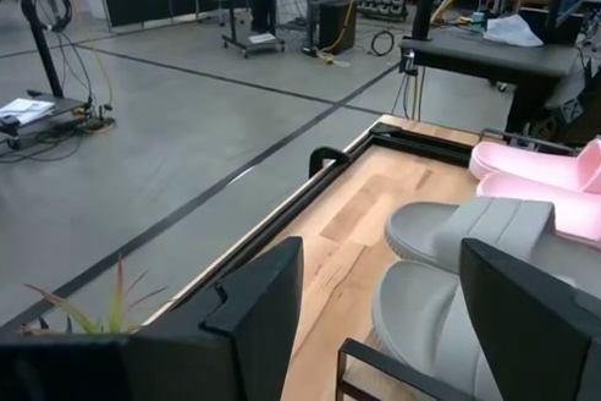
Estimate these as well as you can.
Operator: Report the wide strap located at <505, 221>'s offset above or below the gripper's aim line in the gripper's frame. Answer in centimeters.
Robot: down 9
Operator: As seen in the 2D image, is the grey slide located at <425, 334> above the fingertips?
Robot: no
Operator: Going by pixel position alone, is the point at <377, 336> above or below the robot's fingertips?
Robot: below
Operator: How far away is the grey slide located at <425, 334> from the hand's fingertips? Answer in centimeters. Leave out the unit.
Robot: 19
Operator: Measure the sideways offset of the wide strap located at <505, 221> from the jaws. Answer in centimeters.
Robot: right 13
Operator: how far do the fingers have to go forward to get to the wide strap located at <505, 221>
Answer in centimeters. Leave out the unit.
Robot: 22
